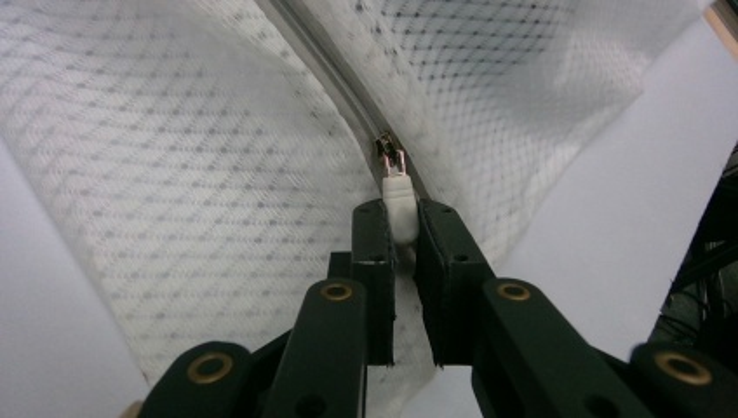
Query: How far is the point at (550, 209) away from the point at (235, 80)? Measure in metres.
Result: 0.166
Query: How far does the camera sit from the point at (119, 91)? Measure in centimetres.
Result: 12.9
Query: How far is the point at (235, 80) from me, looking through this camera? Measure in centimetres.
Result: 10.8
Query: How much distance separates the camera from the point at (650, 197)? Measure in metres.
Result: 0.235
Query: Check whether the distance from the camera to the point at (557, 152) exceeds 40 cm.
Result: No.
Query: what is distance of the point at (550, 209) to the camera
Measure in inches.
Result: 7.8
